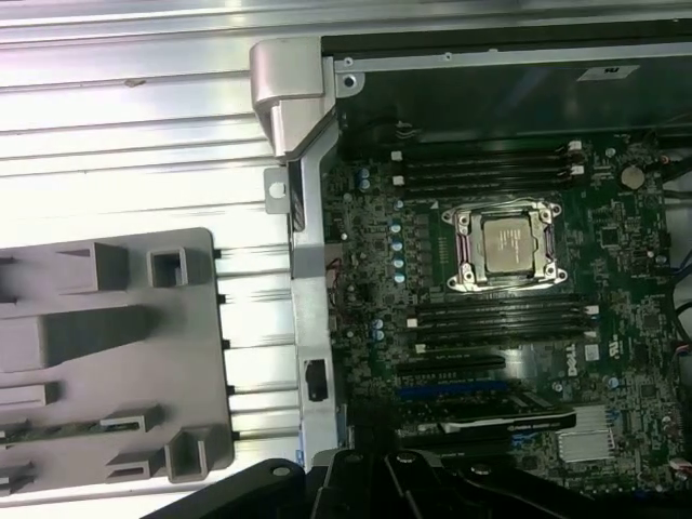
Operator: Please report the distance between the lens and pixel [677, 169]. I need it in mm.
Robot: It's about 376 millimeters away.
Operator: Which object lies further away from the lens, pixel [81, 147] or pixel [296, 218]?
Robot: Pixel [81, 147], it's more distant.
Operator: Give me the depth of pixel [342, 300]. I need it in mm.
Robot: The depth is 352 millimeters.
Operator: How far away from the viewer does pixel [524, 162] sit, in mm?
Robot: 361 millimeters.
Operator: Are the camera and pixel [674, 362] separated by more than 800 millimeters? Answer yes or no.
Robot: no
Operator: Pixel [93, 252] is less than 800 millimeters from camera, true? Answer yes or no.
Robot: yes
